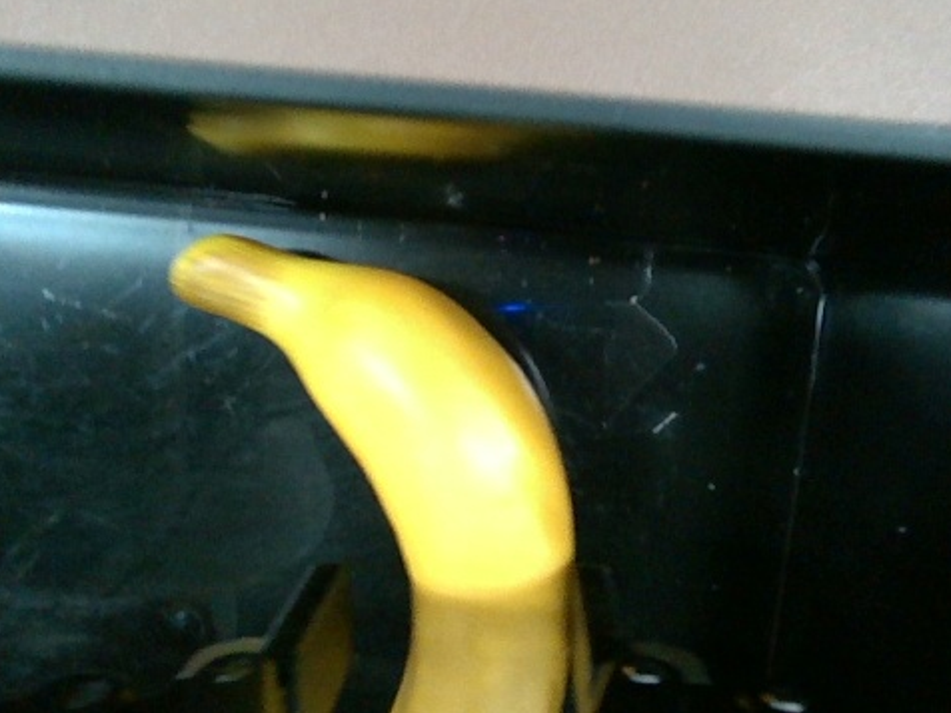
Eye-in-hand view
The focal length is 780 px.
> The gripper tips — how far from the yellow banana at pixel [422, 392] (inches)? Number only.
2.2
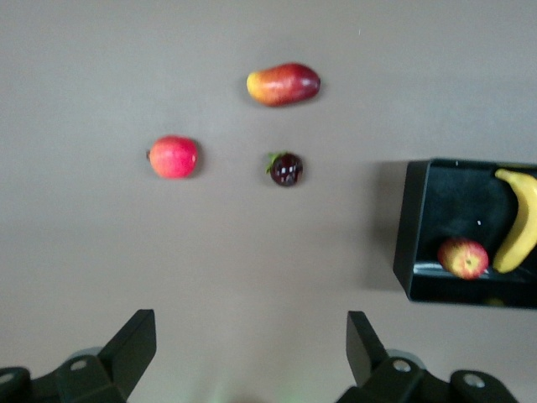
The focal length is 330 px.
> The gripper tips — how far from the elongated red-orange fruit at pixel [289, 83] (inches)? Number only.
17.4
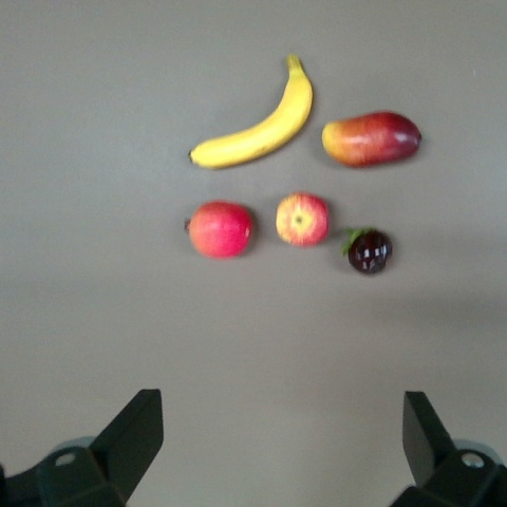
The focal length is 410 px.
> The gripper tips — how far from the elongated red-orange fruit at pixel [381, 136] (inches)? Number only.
15.7
